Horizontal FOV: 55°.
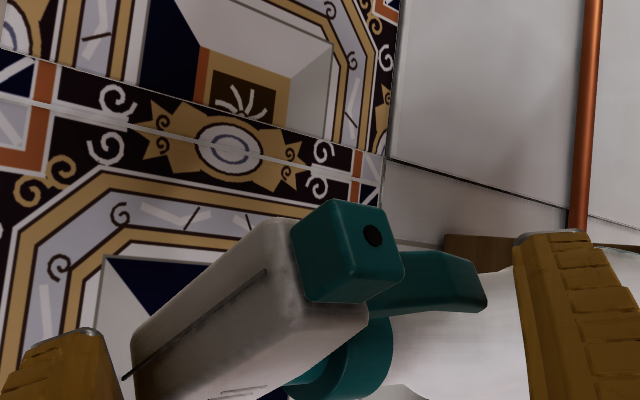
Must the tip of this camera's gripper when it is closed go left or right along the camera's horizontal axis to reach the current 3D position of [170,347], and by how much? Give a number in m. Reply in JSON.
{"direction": "left", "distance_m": 0.033}

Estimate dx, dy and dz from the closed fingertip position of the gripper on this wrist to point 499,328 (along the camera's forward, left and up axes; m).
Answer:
(0.032, -0.060, -0.007)

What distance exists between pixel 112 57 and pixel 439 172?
0.774 ft

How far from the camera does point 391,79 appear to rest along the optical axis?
0.38m

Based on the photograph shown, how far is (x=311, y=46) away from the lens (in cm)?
33.3

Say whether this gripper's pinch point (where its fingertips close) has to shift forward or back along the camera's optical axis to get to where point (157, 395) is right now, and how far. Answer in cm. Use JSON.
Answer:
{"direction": "back", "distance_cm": 2.1}

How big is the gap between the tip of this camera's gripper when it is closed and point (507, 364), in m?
0.07

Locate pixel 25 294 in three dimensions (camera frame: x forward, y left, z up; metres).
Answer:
(0.234, 0.113, -0.036)

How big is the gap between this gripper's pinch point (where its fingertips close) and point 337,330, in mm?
47

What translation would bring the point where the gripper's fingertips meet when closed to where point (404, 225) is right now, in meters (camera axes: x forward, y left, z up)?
(0.224, -0.055, 0.019)

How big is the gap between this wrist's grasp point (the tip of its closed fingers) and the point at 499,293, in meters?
0.07

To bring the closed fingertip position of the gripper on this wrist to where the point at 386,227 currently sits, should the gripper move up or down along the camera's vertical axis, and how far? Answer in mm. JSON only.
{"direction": "up", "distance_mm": 30}

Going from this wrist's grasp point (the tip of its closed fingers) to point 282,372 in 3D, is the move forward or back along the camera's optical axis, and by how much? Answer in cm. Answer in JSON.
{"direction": "back", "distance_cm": 2.6}

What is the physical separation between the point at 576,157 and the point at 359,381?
434 millimetres

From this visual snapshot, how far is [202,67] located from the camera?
287mm

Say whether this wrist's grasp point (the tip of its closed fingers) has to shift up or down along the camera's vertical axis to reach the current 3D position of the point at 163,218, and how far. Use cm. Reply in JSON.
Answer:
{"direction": "up", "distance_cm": 2.7}

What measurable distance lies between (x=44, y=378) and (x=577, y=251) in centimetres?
12.3

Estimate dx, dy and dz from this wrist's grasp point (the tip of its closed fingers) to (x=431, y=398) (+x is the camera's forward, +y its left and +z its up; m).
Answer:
(0.044, -0.040, -0.033)

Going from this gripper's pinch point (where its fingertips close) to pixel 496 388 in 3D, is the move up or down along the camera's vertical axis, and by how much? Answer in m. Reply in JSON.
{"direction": "down", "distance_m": 0.029}

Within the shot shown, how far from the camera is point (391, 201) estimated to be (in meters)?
0.38
